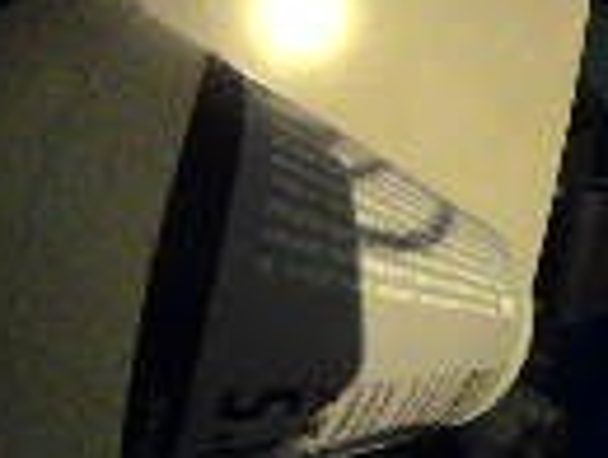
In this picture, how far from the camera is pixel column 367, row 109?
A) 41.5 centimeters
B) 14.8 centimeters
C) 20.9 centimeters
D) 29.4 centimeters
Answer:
D
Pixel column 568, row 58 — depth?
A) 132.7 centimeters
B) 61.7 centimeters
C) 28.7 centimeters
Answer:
C
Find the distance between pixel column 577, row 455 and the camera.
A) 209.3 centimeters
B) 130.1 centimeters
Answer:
B
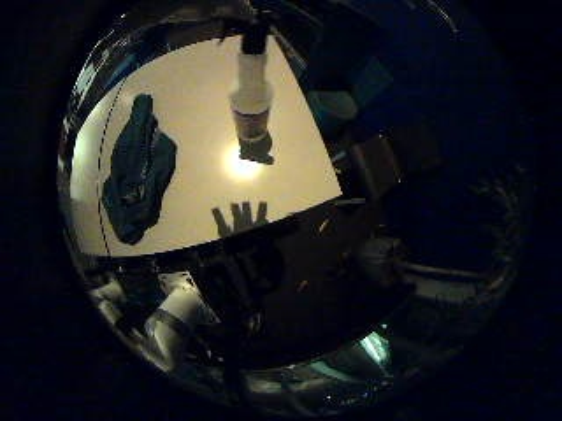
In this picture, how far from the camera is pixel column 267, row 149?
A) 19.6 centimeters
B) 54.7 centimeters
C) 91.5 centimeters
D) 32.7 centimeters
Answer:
D
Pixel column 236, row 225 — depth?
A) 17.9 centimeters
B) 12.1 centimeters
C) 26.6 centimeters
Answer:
C
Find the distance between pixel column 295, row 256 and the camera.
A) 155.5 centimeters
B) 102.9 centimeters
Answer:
B
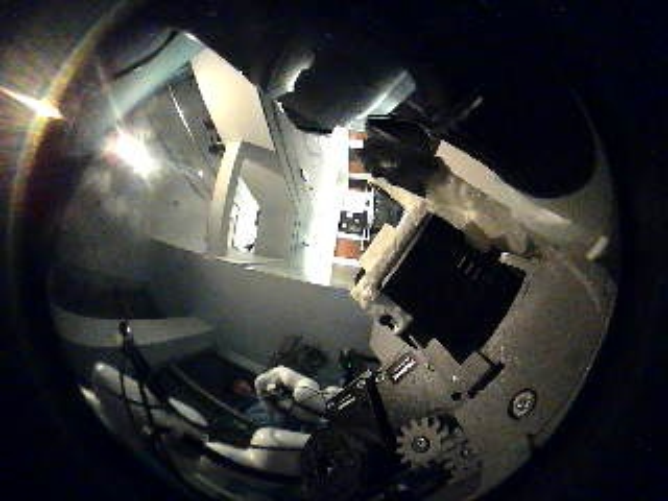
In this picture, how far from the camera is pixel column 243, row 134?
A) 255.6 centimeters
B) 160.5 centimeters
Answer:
A
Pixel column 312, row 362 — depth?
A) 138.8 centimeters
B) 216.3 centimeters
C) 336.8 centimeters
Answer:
B
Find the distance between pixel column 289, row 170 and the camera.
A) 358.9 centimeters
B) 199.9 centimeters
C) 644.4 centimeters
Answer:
A
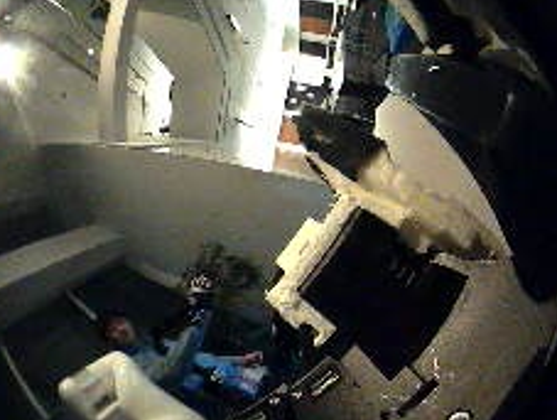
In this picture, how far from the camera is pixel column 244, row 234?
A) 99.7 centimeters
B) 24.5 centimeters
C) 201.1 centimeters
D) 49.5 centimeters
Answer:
C
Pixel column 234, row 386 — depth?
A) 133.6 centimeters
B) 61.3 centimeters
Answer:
B
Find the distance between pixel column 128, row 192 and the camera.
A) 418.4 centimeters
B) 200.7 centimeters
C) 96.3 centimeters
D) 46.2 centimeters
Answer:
B
